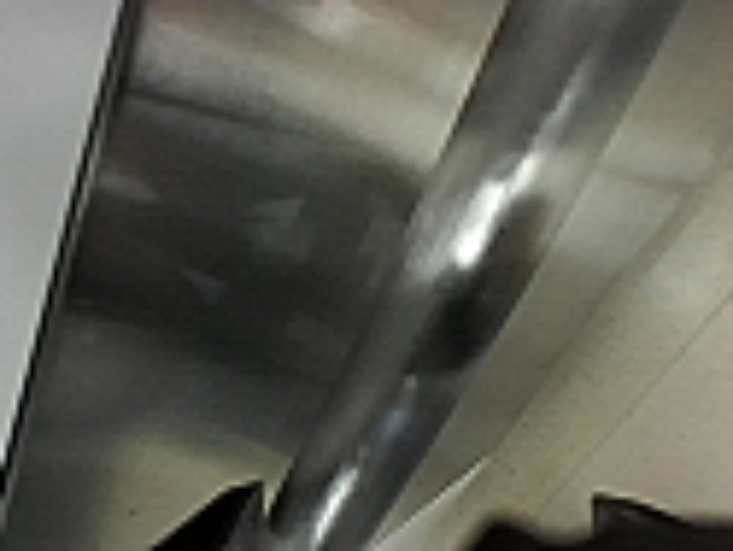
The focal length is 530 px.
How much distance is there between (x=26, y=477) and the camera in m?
0.160

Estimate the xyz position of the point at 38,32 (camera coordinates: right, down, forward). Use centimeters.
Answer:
(-5.7, -4.3, 9.0)

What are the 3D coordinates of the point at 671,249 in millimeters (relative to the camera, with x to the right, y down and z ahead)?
(423, -37, 748)

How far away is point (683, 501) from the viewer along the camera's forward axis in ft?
2.467

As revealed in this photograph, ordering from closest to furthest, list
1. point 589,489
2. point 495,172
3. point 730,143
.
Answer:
point 495,172
point 730,143
point 589,489

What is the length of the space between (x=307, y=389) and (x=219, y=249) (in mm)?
93

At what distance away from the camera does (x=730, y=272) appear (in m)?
0.713

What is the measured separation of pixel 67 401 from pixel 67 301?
0.127 ft

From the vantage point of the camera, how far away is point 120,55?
10.2 centimetres

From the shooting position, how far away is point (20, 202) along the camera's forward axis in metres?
0.107

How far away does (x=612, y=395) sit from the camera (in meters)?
0.799

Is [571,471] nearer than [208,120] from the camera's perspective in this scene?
No

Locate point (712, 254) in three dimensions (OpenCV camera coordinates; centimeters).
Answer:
(46.3, -2.8, 72.2)

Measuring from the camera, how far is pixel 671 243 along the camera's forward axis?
29.45 inches

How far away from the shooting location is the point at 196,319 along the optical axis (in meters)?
0.162

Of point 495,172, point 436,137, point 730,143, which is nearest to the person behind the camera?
point 495,172

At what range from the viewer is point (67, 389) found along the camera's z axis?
0.147 m

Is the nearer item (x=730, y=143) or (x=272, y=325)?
(x=272, y=325)

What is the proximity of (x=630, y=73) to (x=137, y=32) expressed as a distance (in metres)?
0.099

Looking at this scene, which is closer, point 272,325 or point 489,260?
point 489,260

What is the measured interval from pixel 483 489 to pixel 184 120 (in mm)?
935

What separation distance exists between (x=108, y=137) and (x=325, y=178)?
0.064m

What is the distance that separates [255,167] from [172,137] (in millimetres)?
25
